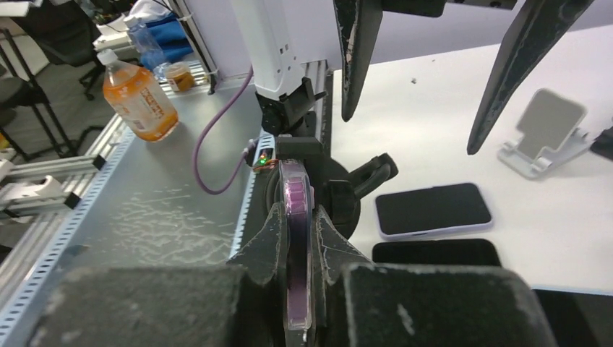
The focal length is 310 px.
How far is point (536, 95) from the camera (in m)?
0.416
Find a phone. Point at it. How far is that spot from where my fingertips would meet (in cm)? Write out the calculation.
Where the fingertips would meet: at (301, 209), depth ≈ 15.0 cm
Phone: at (445, 209), depth ≈ 42.8 cm
Ahead = object depth − fingertip depth = 42.8 − 15.0 = 27.8 cm
Right of the fingertips ≈ 19.5 cm
Down from the fingertips ≈ 3.1 cm
Distance = √(ahead² + right² + down²) = √(27.8² + 19.5² + 3.1²) = 34.1 cm
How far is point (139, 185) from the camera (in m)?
0.630
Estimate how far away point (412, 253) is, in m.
0.400
